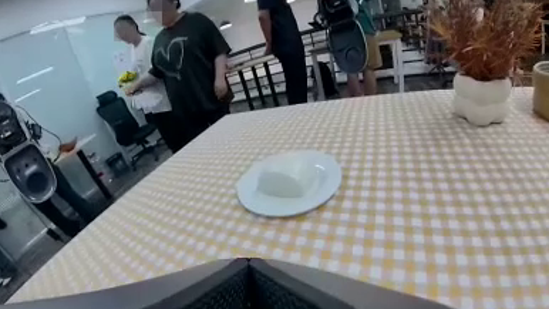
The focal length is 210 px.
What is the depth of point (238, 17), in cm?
476.0
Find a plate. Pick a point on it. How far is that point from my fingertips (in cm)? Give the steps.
Where the fingertips would meet: pixel (238, 249), depth ≈ 10.7 cm
Plate: pixel (286, 184), depth ≈ 31.8 cm
Forward = object depth - fingertip depth = 31.8 - 10.7 = 21.1 cm
Right of the fingertips ≈ 5.9 cm
Down from the fingertips ≈ 0.1 cm
Total distance = sqrt(forward^2 + right^2 + down^2) = sqrt(21.1^2 + 5.9^2 + 0.1^2) = 21.9 cm
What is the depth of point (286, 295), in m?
0.073
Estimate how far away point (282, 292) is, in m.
0.075
